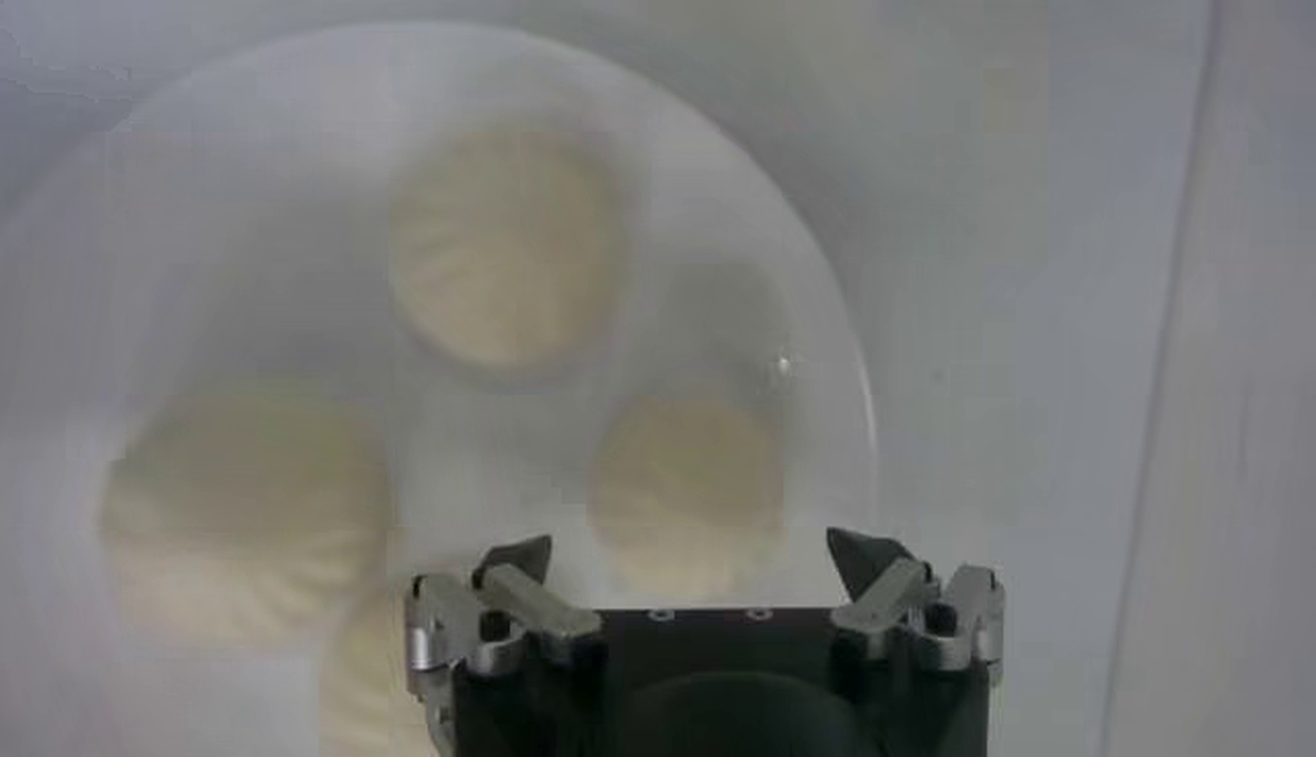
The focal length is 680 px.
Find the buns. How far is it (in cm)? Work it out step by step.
Location: (502, 247)
Edge pixels: (505, 122), (505, 371)
Size in the image = 371 − 122 = 249 px
True size ≈ 8.8 cm
Distance from the camera = focal length × true size ÷ size in the image = 680 × 8.8 ÷ 249 = 24.0 cm
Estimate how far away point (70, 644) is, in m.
0.21
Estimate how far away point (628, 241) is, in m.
0.26
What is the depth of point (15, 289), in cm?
19.2
